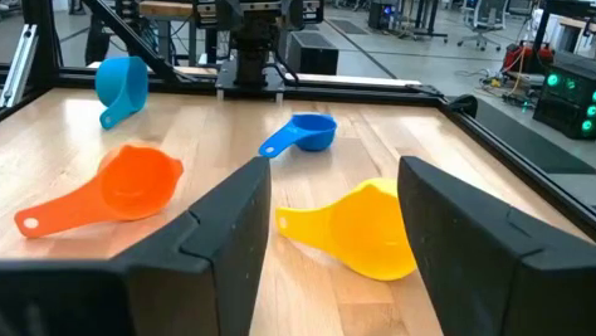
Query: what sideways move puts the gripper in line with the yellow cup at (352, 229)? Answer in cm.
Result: Around 3.5 cm right.
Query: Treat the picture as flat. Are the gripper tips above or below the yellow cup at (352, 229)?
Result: The gripper tips appear above the yellow cup at (352, 229) in the picture.
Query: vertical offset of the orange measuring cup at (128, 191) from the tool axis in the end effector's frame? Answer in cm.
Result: Move the gripper 15.5 cm down.
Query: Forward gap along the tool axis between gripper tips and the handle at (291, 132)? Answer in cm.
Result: Approximately 40.4 cm.
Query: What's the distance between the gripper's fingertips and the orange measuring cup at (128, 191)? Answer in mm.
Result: 338 mm, roughly.
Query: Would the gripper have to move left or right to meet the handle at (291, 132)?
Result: I'm going with left.
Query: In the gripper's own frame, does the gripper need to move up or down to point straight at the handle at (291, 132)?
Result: Go down.
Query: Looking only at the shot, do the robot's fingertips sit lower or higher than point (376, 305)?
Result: In the shot, the robot's fingertips appear higher than point (376, 305).
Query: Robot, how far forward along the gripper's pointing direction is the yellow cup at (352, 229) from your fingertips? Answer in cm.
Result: 19.8 cm forward.
